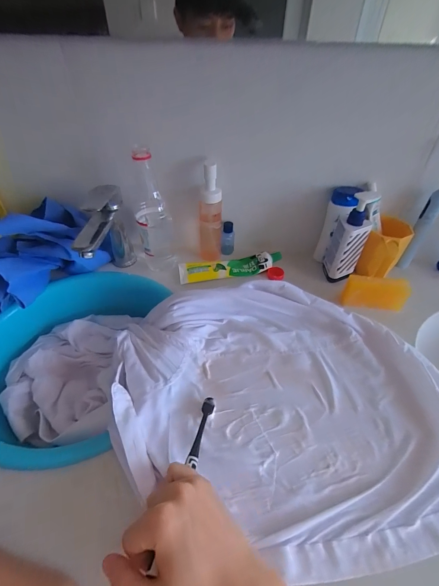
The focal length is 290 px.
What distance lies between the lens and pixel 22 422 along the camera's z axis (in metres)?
0.41

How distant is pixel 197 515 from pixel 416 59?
614mm

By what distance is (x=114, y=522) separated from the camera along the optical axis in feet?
0.98

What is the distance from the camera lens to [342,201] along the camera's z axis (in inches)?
20.39

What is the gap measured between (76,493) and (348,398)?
35.1 cm

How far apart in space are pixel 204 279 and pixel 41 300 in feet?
1.00

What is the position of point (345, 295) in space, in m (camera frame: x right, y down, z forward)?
(0.228, 0.004, 0.520)

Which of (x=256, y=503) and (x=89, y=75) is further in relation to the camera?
(x=89, y=75)

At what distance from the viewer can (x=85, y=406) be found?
42.1cm

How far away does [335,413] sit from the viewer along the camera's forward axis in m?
0.38

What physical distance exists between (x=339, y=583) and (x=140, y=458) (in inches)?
8.76

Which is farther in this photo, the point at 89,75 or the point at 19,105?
the point at 19,105

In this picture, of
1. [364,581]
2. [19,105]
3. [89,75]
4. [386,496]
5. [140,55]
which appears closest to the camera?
[364,581]

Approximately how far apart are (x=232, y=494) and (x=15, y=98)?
712 millimetres

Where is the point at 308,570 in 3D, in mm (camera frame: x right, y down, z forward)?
(84, 260, 269)

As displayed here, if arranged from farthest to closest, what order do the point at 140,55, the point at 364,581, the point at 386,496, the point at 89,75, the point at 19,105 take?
1. the point at 19,105
2. the point at 89,75
3. the point at 140,55
4. the point at 386,496
5. the point at 364,581

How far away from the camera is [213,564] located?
0.706ft

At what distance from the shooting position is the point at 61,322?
555 millimetres

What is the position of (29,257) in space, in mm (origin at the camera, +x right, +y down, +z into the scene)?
(-343, -64, 519)

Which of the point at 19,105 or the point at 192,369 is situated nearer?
the point at 192,369

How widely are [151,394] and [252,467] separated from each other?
0.15 m

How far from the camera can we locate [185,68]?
16.93 inches

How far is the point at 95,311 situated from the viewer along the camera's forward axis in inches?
22.54
